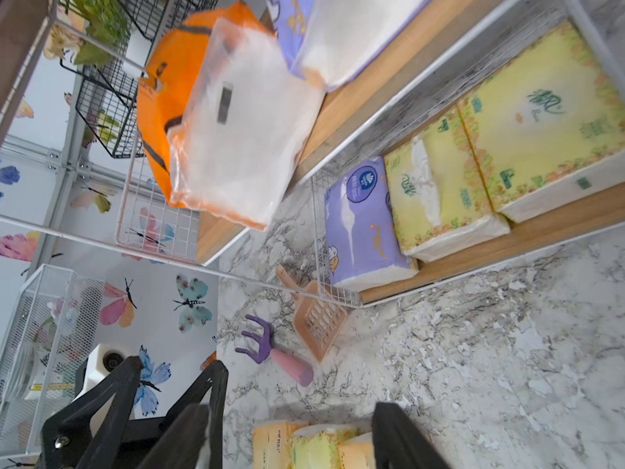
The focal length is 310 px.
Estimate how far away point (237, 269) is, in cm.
75.2
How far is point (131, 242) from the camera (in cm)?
80.2
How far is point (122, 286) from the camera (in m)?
0.75
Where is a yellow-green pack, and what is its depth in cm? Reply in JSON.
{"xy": [557, 137], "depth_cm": 23.8}
